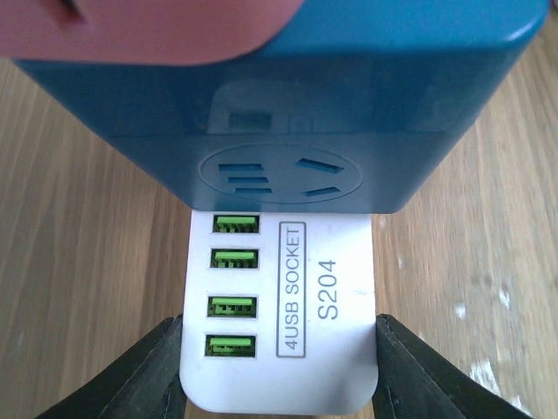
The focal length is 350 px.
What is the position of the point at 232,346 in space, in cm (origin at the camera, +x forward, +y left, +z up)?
(8.6, 1.2, -3.4)

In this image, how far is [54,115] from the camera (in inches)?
5.51

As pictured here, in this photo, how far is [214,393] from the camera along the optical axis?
85 millimetres

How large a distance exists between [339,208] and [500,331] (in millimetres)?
79

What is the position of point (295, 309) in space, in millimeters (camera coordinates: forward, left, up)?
(86, -4, -25)

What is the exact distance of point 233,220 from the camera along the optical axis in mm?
92

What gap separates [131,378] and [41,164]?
0.361 feet

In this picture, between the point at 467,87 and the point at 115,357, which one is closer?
the point at 467,87

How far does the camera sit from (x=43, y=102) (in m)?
0.14

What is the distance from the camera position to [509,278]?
121mm

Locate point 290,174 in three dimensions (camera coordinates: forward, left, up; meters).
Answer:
(0.068, -0.002, 0.007)

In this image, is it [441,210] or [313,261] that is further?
[441,210]

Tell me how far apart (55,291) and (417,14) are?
0.451ft

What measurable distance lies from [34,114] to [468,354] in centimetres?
18.7

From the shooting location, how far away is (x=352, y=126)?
5.1cm

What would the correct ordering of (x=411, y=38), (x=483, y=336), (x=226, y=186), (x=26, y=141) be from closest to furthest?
(x=411, y=38)
(x=226, y=186)
(x=483, y=336)
(x=26, y=141)

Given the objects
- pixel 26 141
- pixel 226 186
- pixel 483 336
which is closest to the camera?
pixel 226 186

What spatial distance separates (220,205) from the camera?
0.288 feet

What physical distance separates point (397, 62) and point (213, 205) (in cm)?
6.0

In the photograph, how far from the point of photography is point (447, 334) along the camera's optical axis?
0.382 ft

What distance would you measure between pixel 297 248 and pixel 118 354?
77 millimetres

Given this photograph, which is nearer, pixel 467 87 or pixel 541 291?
pixel 467 87

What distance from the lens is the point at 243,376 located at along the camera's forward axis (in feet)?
0.28
